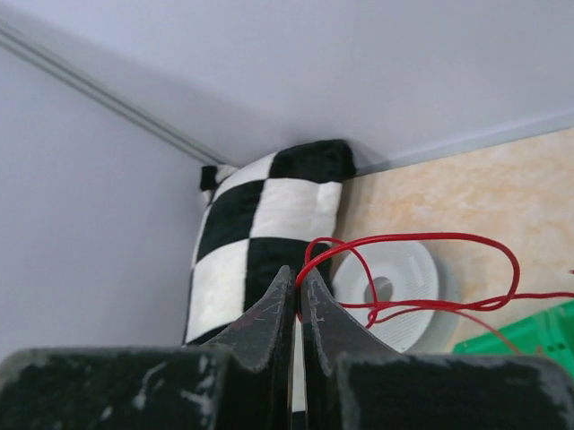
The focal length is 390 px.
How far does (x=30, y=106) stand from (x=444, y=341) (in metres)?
0.856

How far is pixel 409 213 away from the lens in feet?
2.264

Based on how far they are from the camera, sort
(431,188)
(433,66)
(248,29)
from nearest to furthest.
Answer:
(433,66) < (248,29) < (431,188)

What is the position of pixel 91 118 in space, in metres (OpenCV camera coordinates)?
(-0.413, -0.205, 0.847)

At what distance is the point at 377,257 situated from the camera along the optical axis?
61.5 centimetres

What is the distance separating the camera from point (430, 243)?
63.1cm

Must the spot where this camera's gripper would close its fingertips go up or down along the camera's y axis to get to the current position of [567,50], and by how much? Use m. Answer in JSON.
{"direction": "up", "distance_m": 0.233}

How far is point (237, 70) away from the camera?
697 millimetres

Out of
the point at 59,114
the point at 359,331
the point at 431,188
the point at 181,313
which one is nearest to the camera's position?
the point at 359,331

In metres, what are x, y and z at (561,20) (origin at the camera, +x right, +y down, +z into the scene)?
(0.329, -0.234, 0.441)

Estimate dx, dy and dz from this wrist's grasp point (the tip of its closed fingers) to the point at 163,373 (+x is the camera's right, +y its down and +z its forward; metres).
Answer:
(-0.015, -0.008, -0.116)

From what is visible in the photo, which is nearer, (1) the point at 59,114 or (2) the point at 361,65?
(2) the point at 361,65

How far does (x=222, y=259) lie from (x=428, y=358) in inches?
26.81

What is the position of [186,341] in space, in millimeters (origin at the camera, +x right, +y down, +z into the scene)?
(-176, 226, 697)

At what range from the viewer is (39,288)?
0.753 metres

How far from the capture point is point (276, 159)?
2.648ft

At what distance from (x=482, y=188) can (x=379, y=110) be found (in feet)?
0.725

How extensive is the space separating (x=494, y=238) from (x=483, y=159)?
148 millimetres

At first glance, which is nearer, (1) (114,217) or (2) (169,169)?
(1) (114,217)

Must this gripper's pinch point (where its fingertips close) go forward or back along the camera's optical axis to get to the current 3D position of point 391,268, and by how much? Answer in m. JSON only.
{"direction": "forward", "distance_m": 0.437}

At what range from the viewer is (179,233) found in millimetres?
948

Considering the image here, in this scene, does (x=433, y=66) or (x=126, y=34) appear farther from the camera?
(x=126, y=34)

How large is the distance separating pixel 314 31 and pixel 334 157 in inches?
10.63

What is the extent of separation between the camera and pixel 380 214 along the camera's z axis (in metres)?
0.743

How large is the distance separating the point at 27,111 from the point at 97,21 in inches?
9.40

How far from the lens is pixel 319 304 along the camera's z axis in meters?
0.101

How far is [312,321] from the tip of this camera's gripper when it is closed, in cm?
5.9
